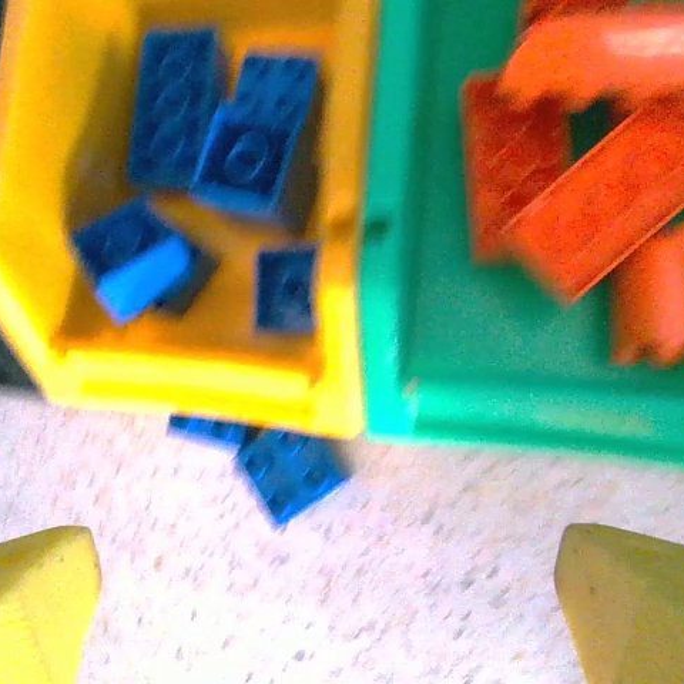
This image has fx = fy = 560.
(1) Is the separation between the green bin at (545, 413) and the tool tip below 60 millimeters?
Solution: No
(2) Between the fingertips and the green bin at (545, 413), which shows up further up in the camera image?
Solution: The green bin at (545, 413)
